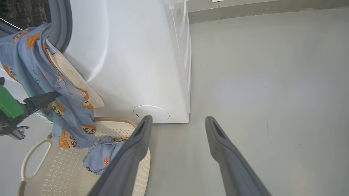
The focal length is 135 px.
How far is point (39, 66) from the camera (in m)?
0.243
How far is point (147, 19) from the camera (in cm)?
18.2
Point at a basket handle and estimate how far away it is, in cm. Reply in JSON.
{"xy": [35, 147], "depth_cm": 31.4}
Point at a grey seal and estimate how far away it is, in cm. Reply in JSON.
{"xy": [61, 24], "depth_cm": 21.1}
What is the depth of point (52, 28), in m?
0.217
